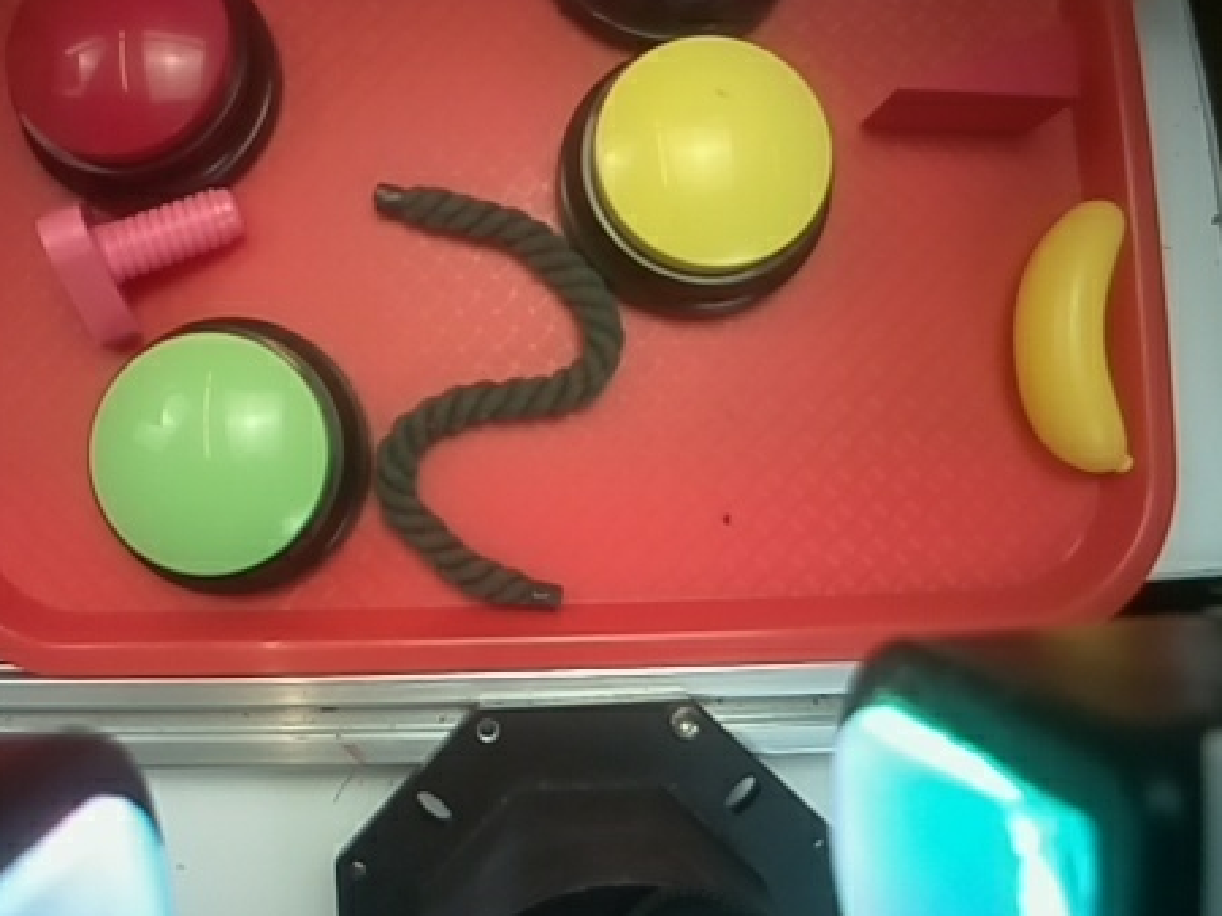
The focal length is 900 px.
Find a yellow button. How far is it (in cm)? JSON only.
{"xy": [708, 139], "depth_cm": 26.2}
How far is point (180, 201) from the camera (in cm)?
29.2
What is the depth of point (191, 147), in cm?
28.2
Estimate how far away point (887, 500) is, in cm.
29.2
